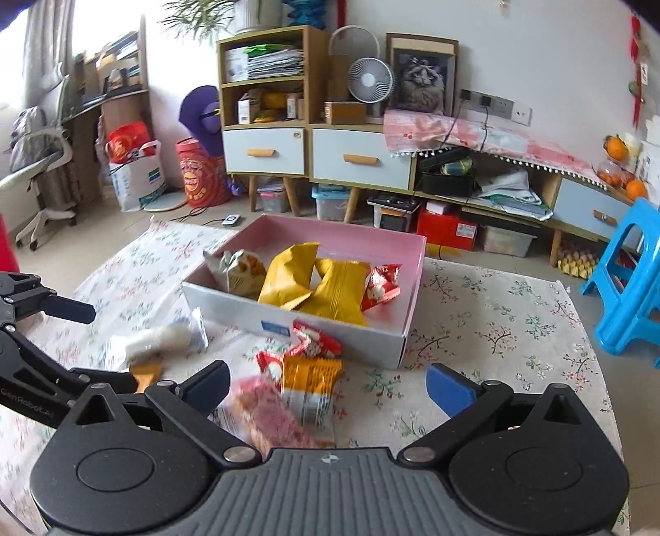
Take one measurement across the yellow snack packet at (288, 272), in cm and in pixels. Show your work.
Real size ≈ 4.8 cm
Endpoints: (269, 267), (310, 278)
Apparent size = √((310 − 269)² + (278 − 267)²) = 42 px
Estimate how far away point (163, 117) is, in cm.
141.1
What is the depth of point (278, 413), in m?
0.211
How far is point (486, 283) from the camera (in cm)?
40.0
